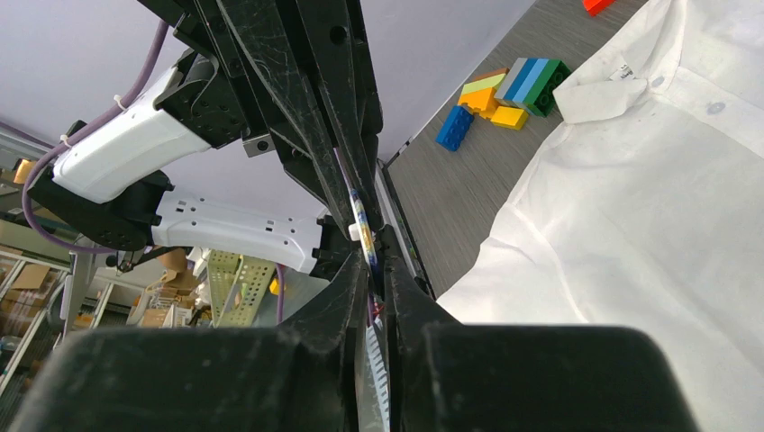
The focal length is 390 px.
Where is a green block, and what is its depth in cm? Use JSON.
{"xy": [540, 99], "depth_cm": 49.1}
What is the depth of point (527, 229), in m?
0.449
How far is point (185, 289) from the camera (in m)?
3.274
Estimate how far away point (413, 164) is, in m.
0.698
